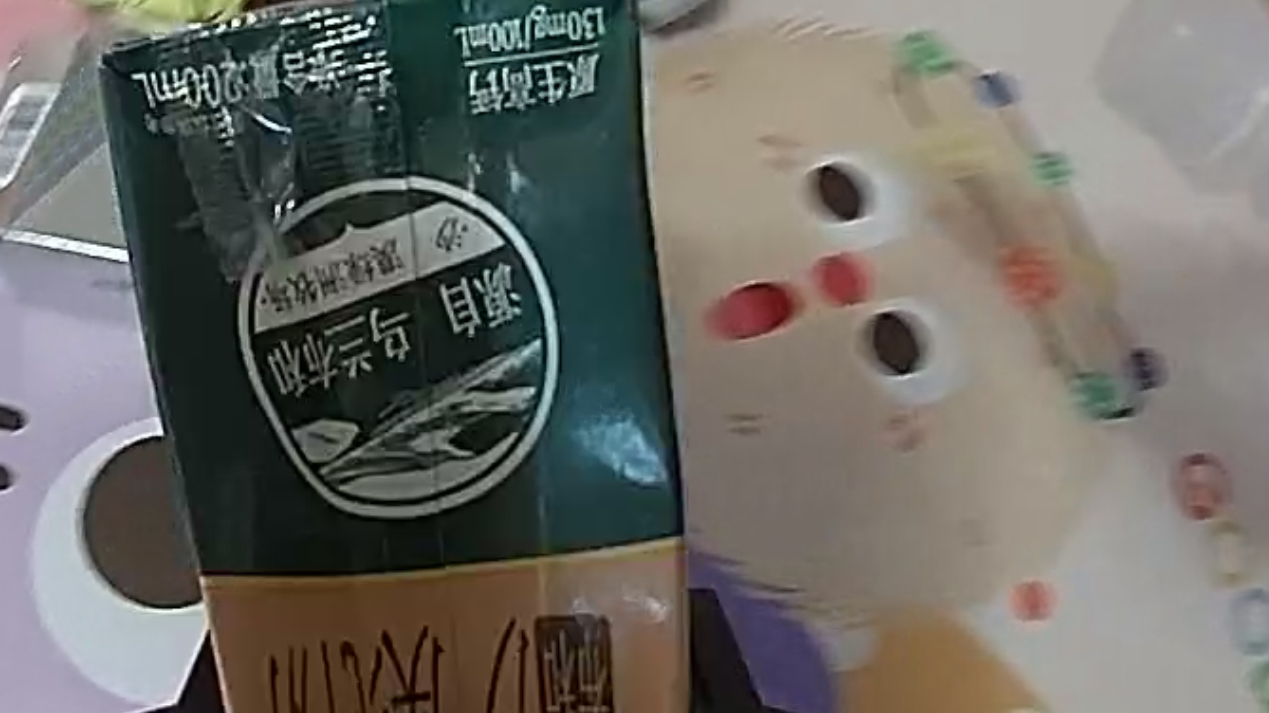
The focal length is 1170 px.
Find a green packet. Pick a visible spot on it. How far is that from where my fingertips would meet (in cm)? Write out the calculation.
Where the fingertips would meet: pixel (475, 610), depth: about 13.1 cm
Green packet: pixel (386, 203), depth: about 9.9 cm
Ahead = object depth - fingertip depth = 9.9 - 13.1 = -3.2 cm
Right of the fingertips: about -0.8 cm
Down from the fingertips: about -4.3 cm
Straight-line distance = sqrt(ahead^2 + right^2 + down^2) = sqrt((-3.2)^2 + (-0.8)^2 + (-4.3)^2) = 5.4 cm
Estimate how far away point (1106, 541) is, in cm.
26.6
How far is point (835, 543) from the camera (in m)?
0.26
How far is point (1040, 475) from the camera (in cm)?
27.2
